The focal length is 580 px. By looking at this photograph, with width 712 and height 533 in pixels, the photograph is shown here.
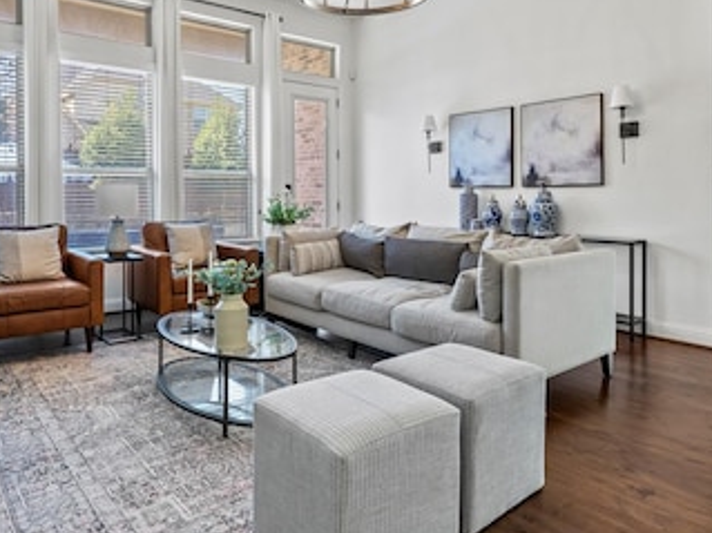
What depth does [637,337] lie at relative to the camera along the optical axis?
181 inches

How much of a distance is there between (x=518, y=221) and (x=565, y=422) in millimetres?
2551

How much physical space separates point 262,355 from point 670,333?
129 inches

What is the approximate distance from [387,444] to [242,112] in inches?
202

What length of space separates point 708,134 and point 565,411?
2.44 metres

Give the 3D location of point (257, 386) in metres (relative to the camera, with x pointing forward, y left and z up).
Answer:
(3.32, 0.54, -0.65)

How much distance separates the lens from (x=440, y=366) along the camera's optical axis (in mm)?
2249

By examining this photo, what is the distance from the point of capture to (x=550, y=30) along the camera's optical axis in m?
4.93

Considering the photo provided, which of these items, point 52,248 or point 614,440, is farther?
point 52,248

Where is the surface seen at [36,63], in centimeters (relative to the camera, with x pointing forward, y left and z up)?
(472, 268, 173)

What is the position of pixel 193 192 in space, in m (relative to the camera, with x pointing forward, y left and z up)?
(5.89, 1.66, 0.79)

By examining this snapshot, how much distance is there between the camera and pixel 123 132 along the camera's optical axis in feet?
17.5

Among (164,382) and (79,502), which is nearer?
(79,502)

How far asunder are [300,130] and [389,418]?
5397 mm

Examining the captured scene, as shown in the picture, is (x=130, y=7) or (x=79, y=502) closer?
(x=79, y=502)

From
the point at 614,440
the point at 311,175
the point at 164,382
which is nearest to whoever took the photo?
the point at 614,440

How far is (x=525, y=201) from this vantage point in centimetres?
532

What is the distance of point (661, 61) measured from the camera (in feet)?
13.9

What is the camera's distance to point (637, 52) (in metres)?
4.36

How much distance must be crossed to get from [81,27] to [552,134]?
173 inches

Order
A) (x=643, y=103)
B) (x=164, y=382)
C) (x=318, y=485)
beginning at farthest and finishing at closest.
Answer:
(x=643, y=103), (x=164, y=382), (x=318, y=485)

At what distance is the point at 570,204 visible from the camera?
4991 mm

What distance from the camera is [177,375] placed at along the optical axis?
356 centimetres
